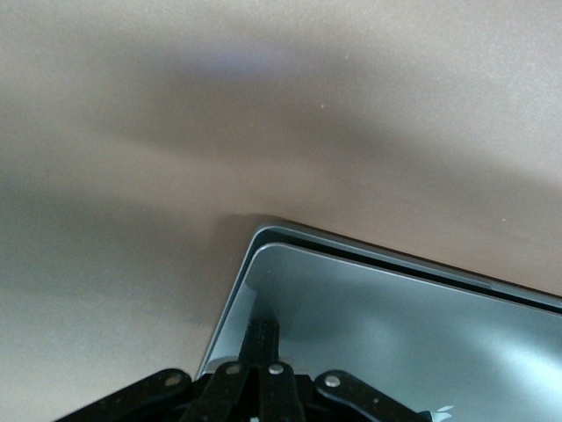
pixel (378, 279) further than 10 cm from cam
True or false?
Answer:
true
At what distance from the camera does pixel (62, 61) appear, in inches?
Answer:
~4.3 in
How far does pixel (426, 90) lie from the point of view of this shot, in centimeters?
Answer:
~12.6 cm
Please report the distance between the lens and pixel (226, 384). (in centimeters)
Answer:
~10.8 cm
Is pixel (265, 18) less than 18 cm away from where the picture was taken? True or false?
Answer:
true
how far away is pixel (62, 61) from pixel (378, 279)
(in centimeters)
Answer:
~15.3 cm
